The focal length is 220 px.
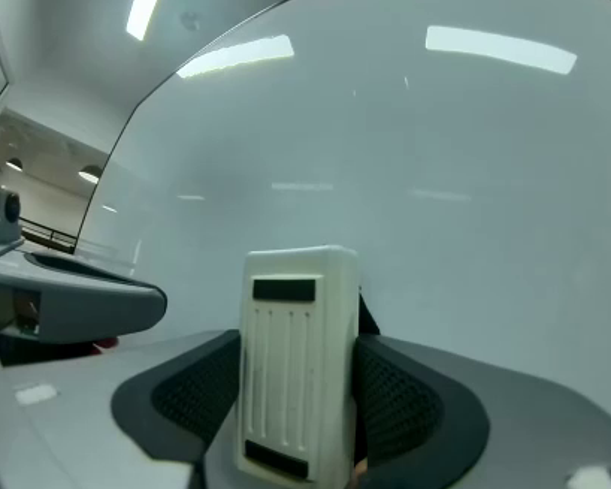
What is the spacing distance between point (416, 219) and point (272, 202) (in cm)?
11.2

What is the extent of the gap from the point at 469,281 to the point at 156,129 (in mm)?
616

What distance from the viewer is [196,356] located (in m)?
0.071

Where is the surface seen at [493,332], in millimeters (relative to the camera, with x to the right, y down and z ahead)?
(95, 46, 93)

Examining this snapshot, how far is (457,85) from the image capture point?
12.7cm

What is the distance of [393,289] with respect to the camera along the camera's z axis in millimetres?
123

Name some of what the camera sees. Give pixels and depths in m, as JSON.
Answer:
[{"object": "eraser", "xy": [301, 359], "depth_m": 0.087}, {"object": "whiteboard", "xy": [447, 174], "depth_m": 0.121}]

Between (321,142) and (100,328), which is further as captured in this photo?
(321,142)

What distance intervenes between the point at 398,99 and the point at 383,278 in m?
0.137

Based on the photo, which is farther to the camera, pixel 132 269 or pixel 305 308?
pixel 132 269

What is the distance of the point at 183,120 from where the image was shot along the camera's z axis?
35.0cm

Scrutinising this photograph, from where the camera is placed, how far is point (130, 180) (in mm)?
415

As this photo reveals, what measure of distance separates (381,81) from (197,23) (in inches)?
93.06

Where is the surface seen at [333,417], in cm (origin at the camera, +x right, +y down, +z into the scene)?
(1.2, 7.1, 8.1)

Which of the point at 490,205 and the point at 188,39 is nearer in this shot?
the point at 490,205

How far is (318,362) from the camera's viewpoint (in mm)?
85

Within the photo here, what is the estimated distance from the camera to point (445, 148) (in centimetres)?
12.5

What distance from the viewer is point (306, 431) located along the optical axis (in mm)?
81
